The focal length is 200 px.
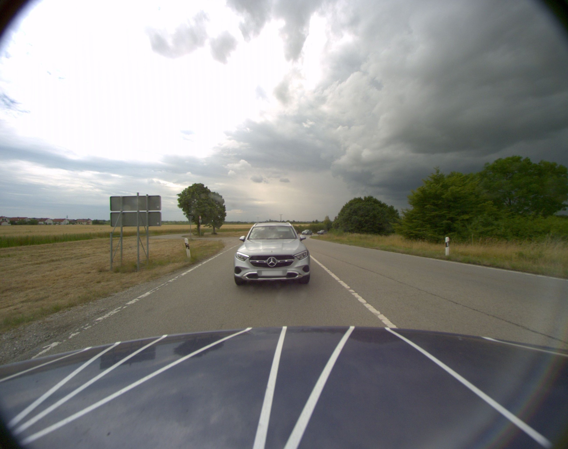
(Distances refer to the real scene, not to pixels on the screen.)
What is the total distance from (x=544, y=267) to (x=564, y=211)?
15.9m

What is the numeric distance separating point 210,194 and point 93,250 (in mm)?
20330

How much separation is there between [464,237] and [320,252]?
1182 centimetres

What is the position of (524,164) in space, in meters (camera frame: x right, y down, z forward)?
(21.82, -5.71, 18.21)

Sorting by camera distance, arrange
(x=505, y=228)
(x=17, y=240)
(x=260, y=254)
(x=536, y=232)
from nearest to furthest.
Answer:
(x=260, y=254)
(x=536, y=232)
(x=505, y=228)
(x=17, y=240)

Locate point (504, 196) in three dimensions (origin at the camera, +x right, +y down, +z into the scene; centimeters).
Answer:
(1986, -271, 1804)

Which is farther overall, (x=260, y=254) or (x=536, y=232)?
(x=536, y=232)

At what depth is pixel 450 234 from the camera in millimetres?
15891

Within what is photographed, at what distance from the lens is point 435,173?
17.2m

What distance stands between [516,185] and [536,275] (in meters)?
16.6

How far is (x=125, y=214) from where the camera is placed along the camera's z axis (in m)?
8.01

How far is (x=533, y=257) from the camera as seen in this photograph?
28.5ft

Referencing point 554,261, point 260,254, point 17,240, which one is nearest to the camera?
point 260,254

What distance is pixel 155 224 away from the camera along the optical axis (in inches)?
314

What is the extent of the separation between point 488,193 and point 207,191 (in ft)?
114

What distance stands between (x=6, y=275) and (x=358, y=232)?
35164 millimetres

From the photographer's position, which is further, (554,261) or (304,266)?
(554,261)

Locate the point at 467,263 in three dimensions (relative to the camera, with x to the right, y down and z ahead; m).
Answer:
(7.77, 1.57, 8.48)

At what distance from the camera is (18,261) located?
9.84 metres

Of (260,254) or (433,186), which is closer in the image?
(260,254)

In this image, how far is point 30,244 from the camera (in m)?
16.9

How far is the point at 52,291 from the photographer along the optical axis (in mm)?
5719

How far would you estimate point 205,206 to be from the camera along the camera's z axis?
30.9 metres
